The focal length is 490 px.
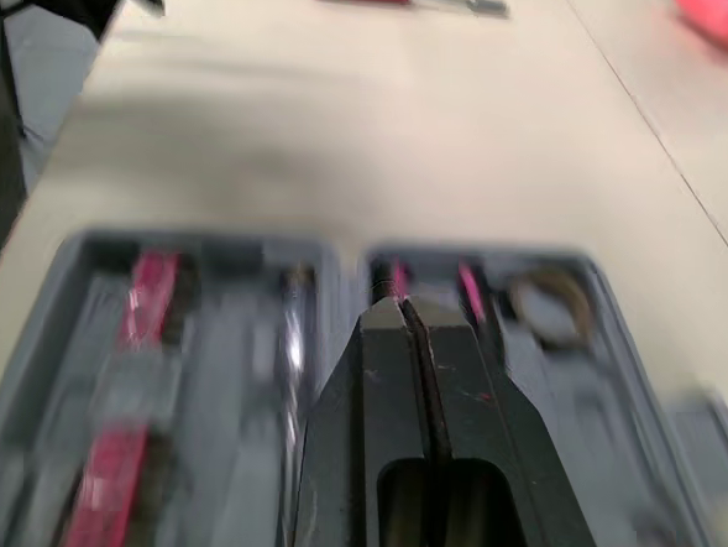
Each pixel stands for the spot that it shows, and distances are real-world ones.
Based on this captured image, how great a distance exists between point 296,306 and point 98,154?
0.496 ft

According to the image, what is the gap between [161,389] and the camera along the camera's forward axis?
0.180m

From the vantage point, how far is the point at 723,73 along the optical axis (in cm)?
40.2

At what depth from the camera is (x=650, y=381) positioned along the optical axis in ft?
0.702

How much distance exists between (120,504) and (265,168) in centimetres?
17.6

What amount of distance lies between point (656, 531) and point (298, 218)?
0.644ft

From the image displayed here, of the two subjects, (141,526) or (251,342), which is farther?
(251,342)

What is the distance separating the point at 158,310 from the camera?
0.198 metres

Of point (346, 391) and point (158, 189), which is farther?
point (158, 189)

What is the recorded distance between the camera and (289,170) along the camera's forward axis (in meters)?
0.270

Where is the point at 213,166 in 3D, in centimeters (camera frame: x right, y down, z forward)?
(-8.2, -5.9, 26.5)

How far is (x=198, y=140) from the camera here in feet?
0.911

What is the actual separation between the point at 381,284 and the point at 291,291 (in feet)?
0.132

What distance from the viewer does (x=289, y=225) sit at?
0.798ft

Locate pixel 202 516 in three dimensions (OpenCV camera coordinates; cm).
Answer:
(-5.3, 7.9, 15.7)

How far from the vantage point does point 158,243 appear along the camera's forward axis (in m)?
0.215

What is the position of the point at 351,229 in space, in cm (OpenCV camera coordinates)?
(-0.6, -2.2, 24.7)

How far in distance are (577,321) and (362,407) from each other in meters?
0.187

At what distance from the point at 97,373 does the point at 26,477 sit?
0.040 metres

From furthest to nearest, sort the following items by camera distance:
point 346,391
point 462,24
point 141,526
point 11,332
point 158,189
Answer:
point 462,24
point 158,189
point 11,332
point 141,526
point 346,391

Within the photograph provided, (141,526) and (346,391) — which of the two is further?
(141,526)

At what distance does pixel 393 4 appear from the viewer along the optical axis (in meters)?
0.399

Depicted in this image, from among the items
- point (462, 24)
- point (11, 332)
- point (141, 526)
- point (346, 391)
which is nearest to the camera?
point (346, 391)
